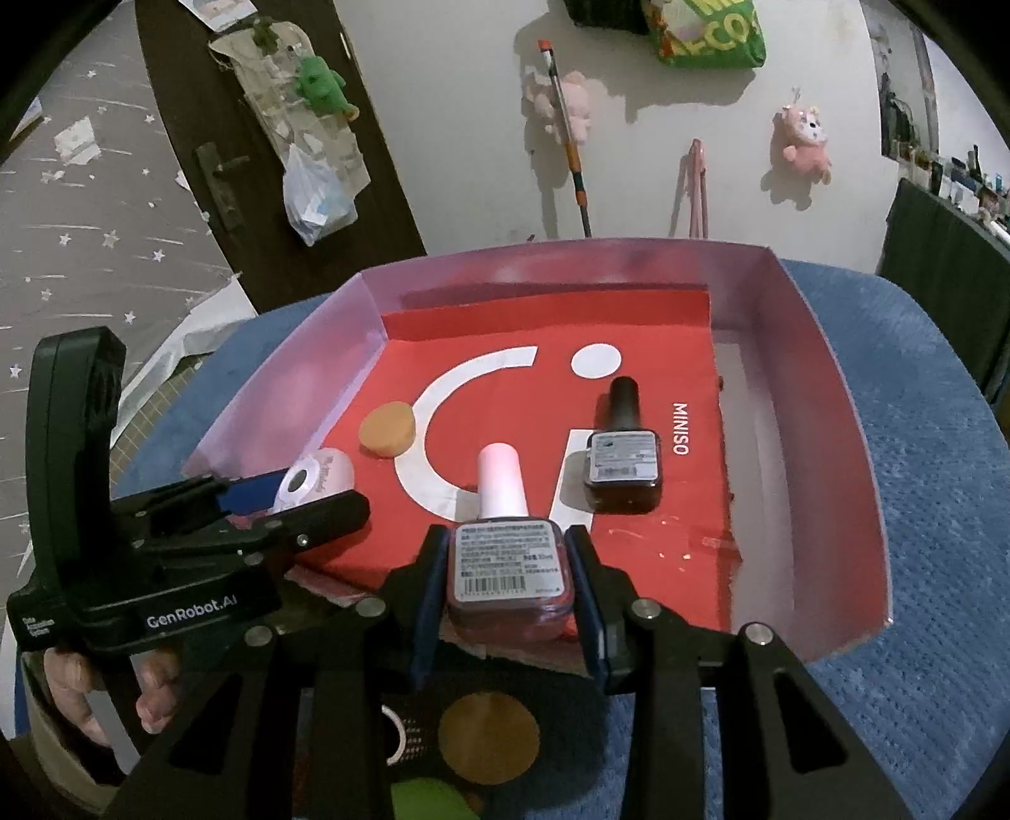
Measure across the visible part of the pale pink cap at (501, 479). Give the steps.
True size ≈ 1.6 cm
Endpoints: (477, 481), (522, 479)
Apparent size = √((522 − 477)² + (481 − 479)²) = 45 px
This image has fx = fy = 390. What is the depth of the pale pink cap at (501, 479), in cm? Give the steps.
Depth = focal length × true size ÷ apparent size = 390 × 1.6 ÷ 45 = 13.9 cm
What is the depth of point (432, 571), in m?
0.094
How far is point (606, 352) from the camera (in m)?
0.242
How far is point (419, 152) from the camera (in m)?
1.108
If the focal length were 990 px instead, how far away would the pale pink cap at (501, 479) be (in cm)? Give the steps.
Depth = focal length × true size ÷ apparent size = 990 × 1.6 ÷ 45 = 35.2 cm
